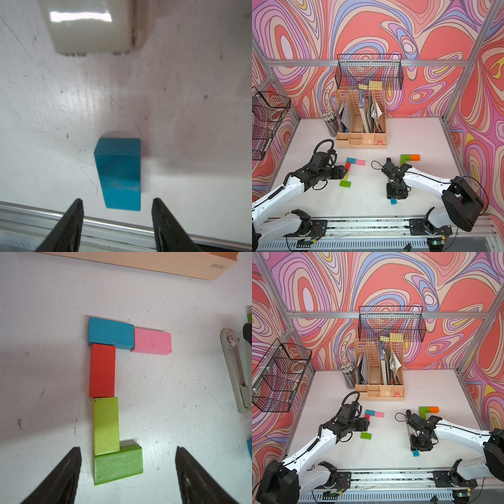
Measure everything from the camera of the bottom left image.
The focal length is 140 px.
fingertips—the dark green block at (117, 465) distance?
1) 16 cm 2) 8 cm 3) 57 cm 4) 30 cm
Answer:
2) 8 cm
